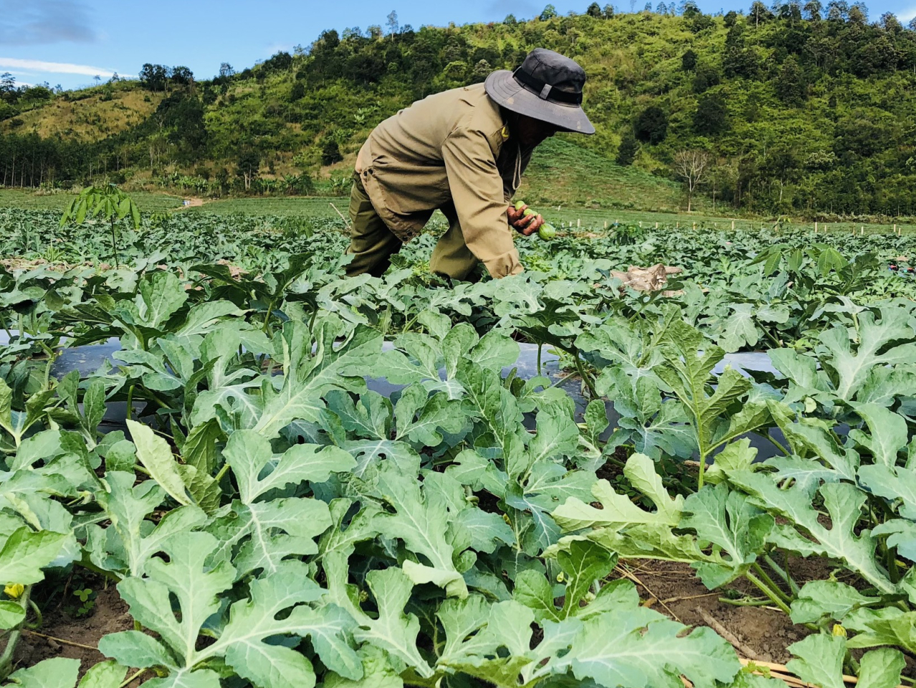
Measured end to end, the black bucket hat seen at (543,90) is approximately 0.37 meters.
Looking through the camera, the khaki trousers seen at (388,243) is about 3.41 meters away.
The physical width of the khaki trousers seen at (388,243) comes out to 0.51 meters.
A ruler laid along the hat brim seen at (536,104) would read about 0.37 meters.
